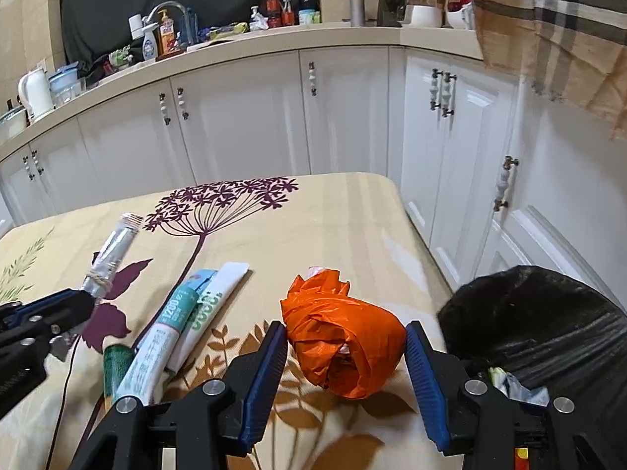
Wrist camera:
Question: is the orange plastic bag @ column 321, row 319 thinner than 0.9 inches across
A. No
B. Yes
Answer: A

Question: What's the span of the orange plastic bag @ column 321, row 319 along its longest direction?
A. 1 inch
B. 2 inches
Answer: B

